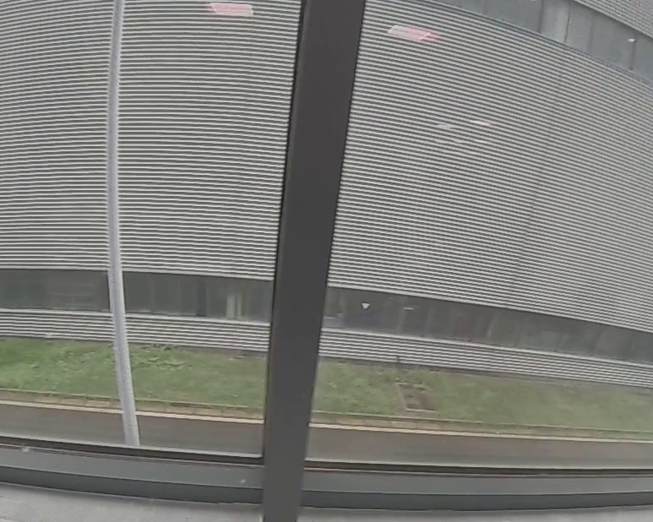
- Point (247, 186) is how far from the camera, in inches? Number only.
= 27.7
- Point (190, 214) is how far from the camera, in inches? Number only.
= 27.7
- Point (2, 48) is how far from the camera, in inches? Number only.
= 24.0
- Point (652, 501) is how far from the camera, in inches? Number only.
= 33.6
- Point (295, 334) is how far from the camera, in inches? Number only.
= 23.0
